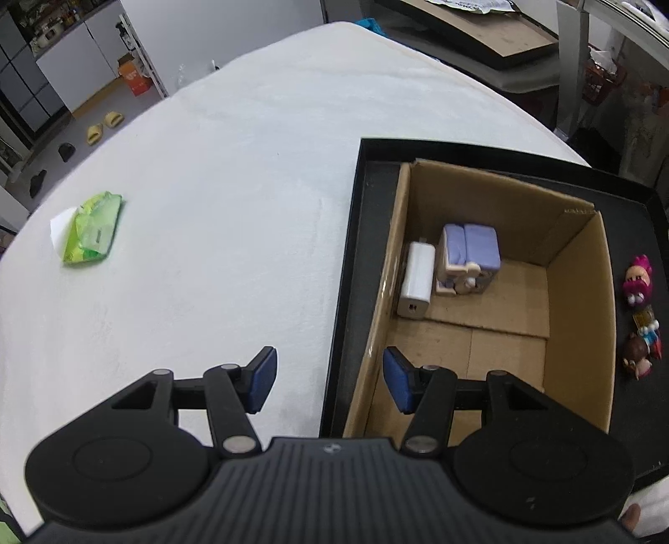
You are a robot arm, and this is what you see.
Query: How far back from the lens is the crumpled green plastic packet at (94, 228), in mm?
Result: The camera is 310 mm from the crumpled green plastic packet at (94, 228).
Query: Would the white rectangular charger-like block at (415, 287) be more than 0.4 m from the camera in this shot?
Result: no
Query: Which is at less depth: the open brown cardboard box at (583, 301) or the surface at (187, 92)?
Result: The closer one is the open brown cardboard box at (583, 301).
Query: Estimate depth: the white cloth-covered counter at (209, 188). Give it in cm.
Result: Depth: 34 cm.
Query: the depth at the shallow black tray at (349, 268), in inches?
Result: The camera is 10 in from the shallow black tray at (349, 268).
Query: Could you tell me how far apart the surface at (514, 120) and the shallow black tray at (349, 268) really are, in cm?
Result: I get 31 cm.
